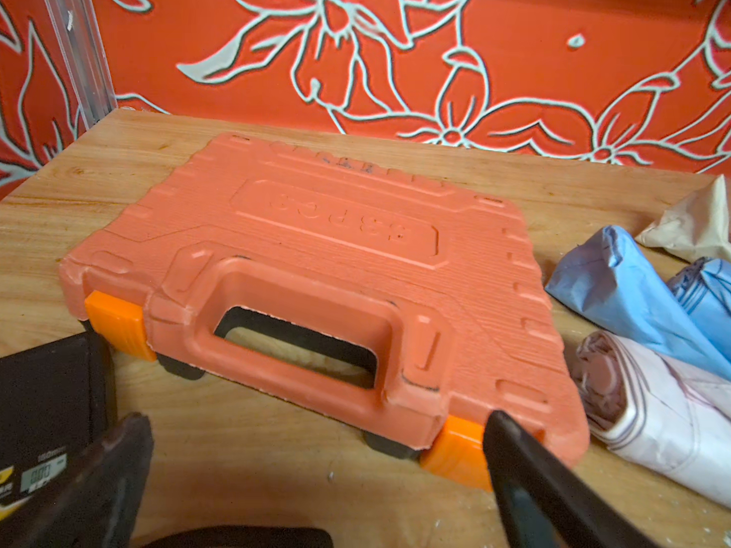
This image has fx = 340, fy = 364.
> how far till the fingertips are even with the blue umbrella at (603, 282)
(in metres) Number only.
0.133
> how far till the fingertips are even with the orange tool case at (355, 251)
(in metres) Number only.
0.118
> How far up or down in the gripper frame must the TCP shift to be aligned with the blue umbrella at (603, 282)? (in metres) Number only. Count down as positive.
0.044
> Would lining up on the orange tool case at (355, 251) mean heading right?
Yes
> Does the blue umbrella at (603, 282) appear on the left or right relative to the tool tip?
right
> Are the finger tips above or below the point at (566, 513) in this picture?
Above
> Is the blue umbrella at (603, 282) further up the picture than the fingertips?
Yes
